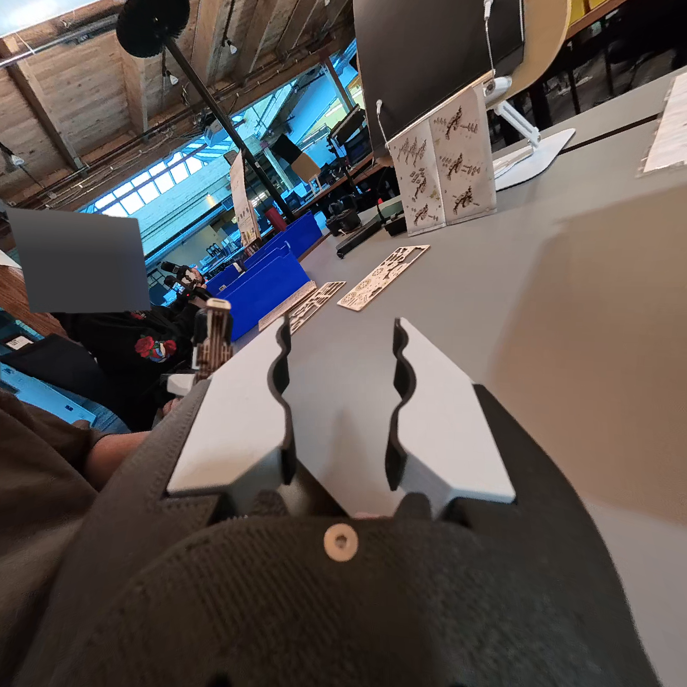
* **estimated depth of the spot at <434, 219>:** 51.3 cm.
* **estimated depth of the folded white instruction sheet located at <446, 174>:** 46.4 cm.
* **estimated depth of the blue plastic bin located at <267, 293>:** 73.0 cm.
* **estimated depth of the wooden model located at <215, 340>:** 23.5 cm.
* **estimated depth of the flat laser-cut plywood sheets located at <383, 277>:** 49.4 cm.
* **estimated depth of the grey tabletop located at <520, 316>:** 25.2 cm.
